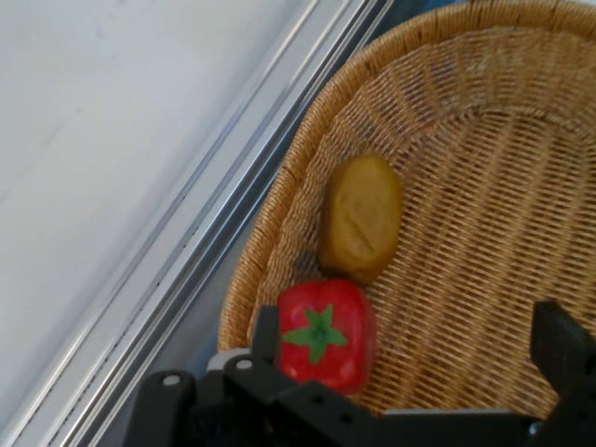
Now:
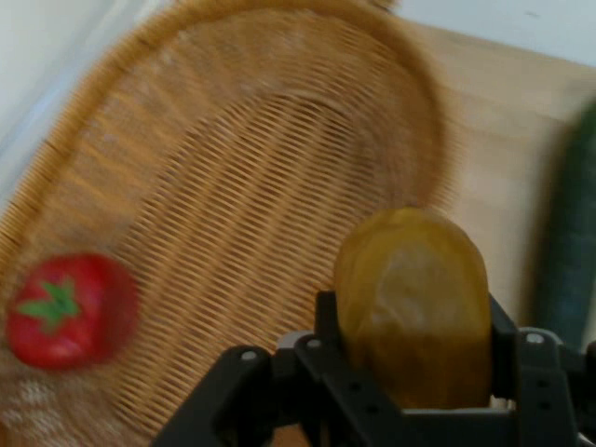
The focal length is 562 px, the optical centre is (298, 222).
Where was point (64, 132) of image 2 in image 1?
[300, 158]
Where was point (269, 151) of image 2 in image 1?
[491, 170]
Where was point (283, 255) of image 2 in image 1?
[524, 277]
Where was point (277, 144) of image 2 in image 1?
[499, 163]
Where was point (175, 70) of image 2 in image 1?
[391, 92]
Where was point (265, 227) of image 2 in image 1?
[499, 250]
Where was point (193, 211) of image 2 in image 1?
[415, 234]
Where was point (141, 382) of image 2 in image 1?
[385, 407]
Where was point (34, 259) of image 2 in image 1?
[272, 285]
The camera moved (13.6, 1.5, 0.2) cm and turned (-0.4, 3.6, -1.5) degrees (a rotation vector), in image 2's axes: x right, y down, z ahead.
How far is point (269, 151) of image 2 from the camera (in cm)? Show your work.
Same point in image 1: (491, 170)
Lens distortion: small
Corrected for the turn = (491, 170) rotated by (0.4, -3.6, 1.5) degrees = (454, 172)
Shift in x = 454 − 269 = 185 px
Pixels from centre = 454 − 298 = 156 px
Depth = (focal length × move right − pixels from centre × move ahead) / shift = (562 × 13.6 − 156 × 0.2) / 185 = (7643.2 − 31.2) / 185 = 7612 / 185 = 41.1 cm
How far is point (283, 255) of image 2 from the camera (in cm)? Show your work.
Same point in image 1: (524, 277)
Lens distortion: small
Corrected for the turn = (524, 277) rotated by (0.4, -3.6, 1.5) degrees = (482, 277)
Shift in x = 482 − 283 = 199 px
Pixels from centre = 482 − 298 = 184 px
Depth = (focal length × move right − pixels from centre × move ahead) / shift = (562 × 13.6 − 184 × 0.2) / 199 = (7643.2 − 36.8) / 199 = 7606.4 / 199 = 38.2 cm
